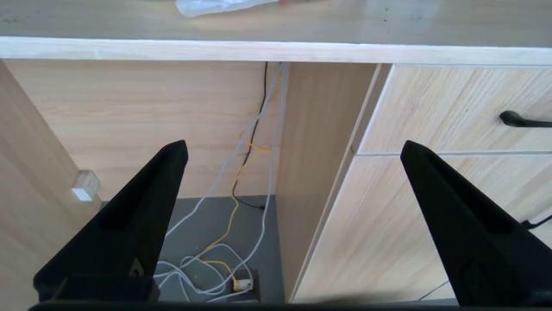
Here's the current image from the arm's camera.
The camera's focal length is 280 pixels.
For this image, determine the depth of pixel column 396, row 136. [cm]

37.1 cm

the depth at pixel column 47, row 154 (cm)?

88.2 cm

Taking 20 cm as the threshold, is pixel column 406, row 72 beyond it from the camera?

yes

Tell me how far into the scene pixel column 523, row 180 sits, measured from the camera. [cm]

50.7 cm

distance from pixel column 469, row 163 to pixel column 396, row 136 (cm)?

17.4 cm

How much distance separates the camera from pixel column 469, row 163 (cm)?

44.9 cm

